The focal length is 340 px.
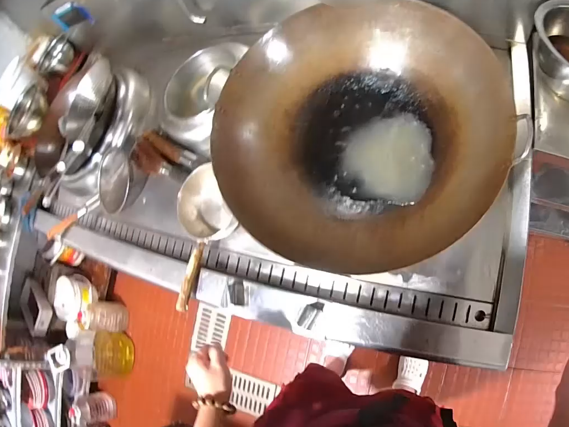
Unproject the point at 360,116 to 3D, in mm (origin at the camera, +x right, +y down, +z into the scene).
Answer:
(172, -229, 762)

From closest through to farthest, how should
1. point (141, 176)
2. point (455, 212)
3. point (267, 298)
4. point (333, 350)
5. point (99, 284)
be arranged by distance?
1. point (455, 212)
2. point (267, 298)
3. point (141, 176)
4. point (333, 350)
5. point (99, 284)

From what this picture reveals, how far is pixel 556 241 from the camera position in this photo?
1.134 meters

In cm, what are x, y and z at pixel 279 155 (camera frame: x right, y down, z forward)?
(-1.4, -13.0, 76.1)

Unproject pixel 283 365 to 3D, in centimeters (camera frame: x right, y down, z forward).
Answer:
(-2.4, 70.5, 148.7)

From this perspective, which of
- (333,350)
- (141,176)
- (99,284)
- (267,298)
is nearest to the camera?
(267,298)

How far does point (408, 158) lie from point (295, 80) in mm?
308

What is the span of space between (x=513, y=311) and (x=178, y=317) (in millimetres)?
1660

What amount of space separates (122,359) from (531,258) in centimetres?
222.7

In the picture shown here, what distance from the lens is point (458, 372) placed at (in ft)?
3.782

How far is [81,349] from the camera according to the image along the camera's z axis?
5.513 ft

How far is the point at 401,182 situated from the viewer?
67.0 centimetres

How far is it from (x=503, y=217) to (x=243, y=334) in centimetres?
131.5

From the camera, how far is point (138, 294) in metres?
2.031

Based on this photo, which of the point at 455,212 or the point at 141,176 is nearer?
the point at 455,212

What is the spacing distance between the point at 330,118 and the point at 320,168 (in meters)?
0.125

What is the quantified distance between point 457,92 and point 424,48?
5.34 inches

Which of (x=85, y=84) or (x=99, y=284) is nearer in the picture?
(x=85, y=84)

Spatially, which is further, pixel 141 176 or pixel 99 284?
pixel 99 284

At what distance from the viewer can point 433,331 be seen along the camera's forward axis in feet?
3.806

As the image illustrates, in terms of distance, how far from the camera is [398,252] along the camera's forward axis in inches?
22.08

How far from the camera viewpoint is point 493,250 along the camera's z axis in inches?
24.56

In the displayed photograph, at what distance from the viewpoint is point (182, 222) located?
84.4 cm
